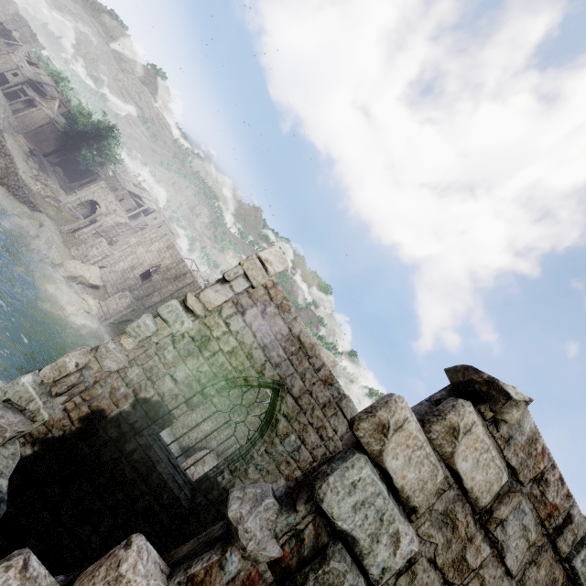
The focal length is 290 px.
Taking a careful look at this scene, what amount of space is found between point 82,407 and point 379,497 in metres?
6.84

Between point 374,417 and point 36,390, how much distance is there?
3701 millimetres

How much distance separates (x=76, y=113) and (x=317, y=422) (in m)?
67.4

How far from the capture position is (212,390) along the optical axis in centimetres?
689

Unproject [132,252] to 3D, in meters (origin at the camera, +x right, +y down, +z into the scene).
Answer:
(-20.96, -5.31, 38.22)

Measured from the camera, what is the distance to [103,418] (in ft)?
20.8

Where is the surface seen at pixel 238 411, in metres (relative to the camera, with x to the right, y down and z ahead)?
(-5.49, 11.96, 29.55)

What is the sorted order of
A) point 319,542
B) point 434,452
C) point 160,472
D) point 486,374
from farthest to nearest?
point 160,472 > point 486,374 > point 434,452 > point 319,542

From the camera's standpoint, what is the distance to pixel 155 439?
6672mm

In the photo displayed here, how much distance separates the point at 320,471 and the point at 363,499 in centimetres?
29

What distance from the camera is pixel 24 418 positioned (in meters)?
3.04

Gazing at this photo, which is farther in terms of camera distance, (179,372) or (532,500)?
(179,372)

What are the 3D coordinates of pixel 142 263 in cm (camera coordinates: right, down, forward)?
(-1928, -381, 3750)

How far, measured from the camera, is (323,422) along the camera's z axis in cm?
759

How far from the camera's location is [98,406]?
6.32 m

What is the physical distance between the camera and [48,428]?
608 cm

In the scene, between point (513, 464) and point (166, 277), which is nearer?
point (513, 464)

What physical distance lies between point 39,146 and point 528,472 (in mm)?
75847

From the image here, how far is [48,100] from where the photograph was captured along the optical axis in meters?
54.8

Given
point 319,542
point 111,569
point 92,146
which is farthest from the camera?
point 92,146

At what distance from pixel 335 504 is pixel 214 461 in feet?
96.5

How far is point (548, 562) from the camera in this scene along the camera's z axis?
2.15 meters

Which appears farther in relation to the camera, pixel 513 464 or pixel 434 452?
pixel 513 464
